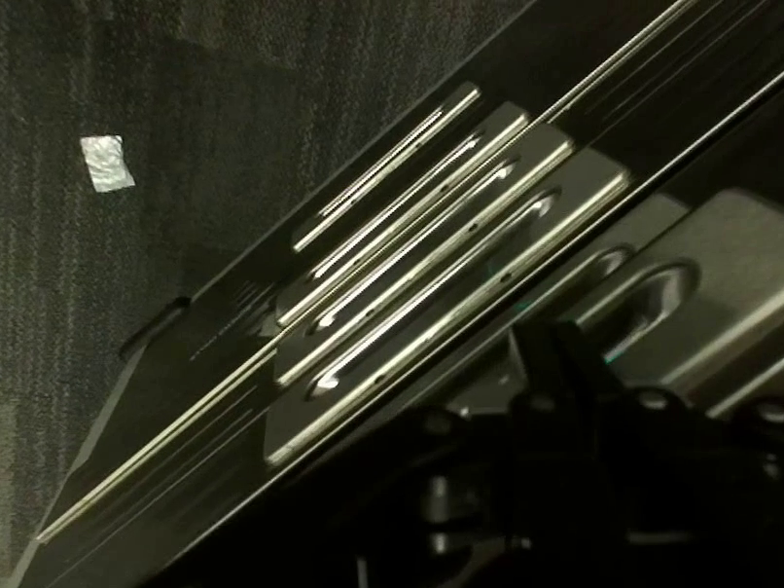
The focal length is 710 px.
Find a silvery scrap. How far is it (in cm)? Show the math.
Location: (107, 164)
Edges: (99, 136), (115, 191)
Size in pixels = sqrt((115 - 99)^2 + (191 - 136)^2) = 57 px
Actual size: about 7.1 cm
Distance from the camera = focal length * actual size / size in pixels = 710 * 7.1 / 57 = 88.4 cm
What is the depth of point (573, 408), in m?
0.129
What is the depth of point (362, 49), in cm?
92.9
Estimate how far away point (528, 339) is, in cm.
16.9
